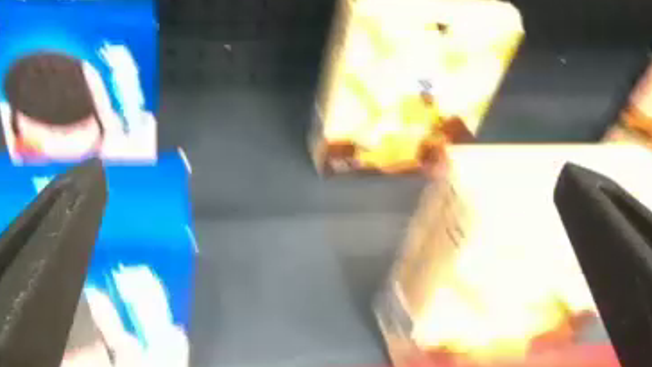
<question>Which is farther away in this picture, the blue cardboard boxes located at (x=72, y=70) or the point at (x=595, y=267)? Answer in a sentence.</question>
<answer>Of the blue cardboard boxes located at (x=72, y=70) and the point at (x=595, y=267), the camera is farther from the blue cardboard boxes located at (x=72, y=70).</answer>
